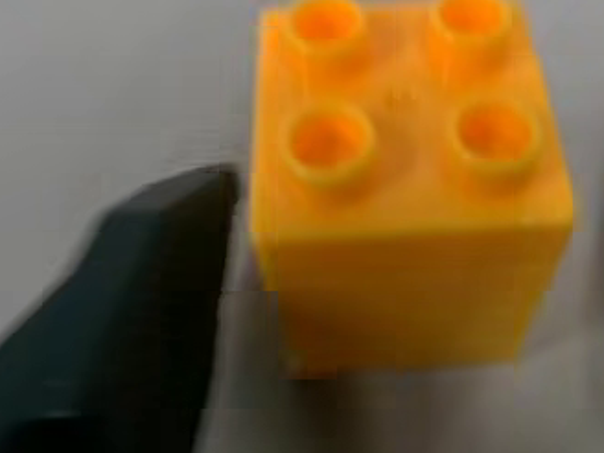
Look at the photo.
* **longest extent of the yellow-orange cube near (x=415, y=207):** 5.0 cm.
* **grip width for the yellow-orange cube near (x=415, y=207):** 3.4 cm.
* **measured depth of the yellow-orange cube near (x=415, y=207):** 7.5 cm.
